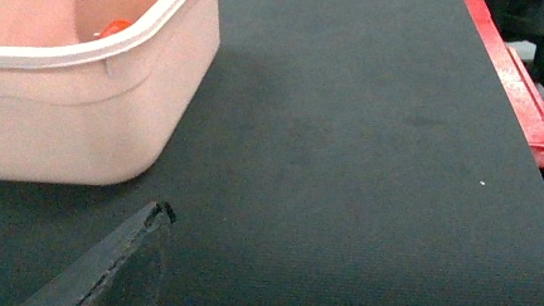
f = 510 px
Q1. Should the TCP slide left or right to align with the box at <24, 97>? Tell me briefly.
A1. The box at <24, 97> is positioned to the gripper's left.

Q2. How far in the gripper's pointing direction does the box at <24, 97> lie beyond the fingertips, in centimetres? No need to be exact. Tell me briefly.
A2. Looking down the gripper's axis, the fingertips are behind the box at <24, 97> by 23cm.

